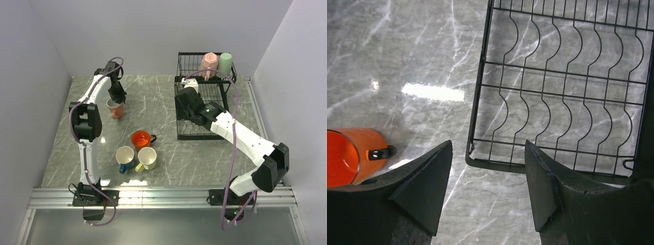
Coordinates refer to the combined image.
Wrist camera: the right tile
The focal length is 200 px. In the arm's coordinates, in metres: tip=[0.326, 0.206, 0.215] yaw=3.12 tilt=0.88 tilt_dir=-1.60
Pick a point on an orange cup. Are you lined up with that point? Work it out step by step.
Orange cup: pixel (347, 153)
Going straight down, the gripper lands at: (492, 132)
Gap right in the image ≈ -0.246 m
Gap up in the image ≈ -0.035 m
Image right, in the arm's axes = (cos(yaw), sin(yaw)) = (cos(3.12), sin(3.12)) = (-1.000, 0.022)
Image up, in the arm's axes = (-sin(yaw), cos(yaw)) = (-0.022, -1.000)
Move = gap right · image right + gap up · image up = -0.246 · (-1.000, 0.022) + (-0.035) · (-0.022, -1.000) = (0.247, 0.030) m
Goal = tip + move = (0.326, 0.206) + (0.247, 0.030) = (0.573, 0.236) m
Distance to move = √(0.247² + 0.030²) = 0.249 m
Lined up (within 0.02 m)? 0.249 ≥ 0.02, so no
